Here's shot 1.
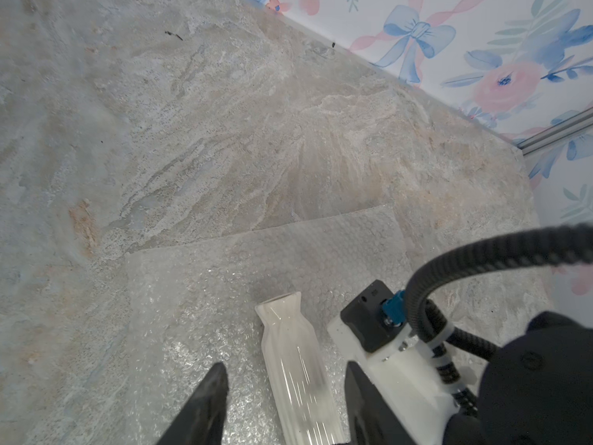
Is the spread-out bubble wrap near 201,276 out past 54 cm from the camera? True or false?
False.
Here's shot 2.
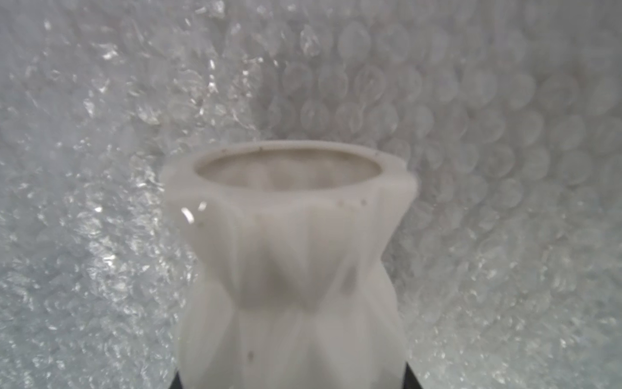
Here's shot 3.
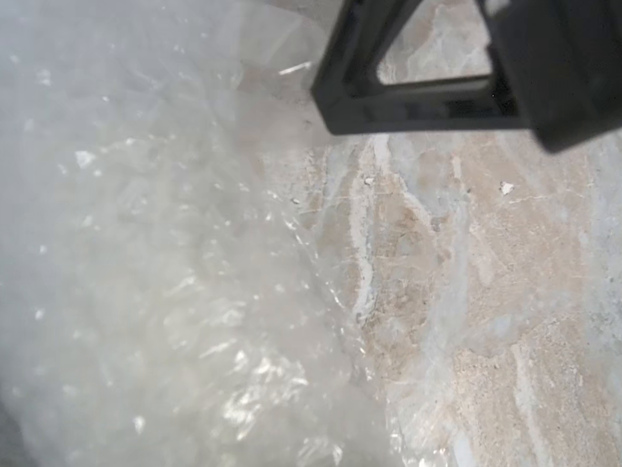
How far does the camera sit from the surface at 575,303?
About 19.2 cm.
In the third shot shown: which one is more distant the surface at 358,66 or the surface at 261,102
The surface at 261,102.
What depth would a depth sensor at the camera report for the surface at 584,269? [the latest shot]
About 19.8 cm.
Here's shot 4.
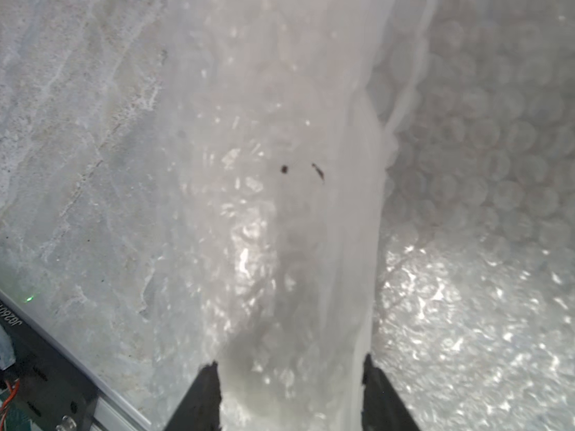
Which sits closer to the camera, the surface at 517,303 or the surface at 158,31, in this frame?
The surface at 517,303.
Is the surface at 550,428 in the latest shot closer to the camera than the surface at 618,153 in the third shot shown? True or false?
True.
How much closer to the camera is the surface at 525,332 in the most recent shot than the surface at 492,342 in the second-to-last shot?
4.6 cm.
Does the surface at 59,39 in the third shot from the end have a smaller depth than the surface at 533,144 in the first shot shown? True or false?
True.
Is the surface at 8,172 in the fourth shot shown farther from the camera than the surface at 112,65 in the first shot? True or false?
False.
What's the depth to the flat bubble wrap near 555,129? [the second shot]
About 8.9 cm.
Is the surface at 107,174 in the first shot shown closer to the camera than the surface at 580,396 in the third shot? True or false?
False.
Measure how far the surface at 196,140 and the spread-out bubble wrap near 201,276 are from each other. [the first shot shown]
About 16.0 cm.
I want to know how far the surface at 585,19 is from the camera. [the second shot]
About 8.1 cm.
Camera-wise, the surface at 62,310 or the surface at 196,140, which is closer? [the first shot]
The surface at 62,310.
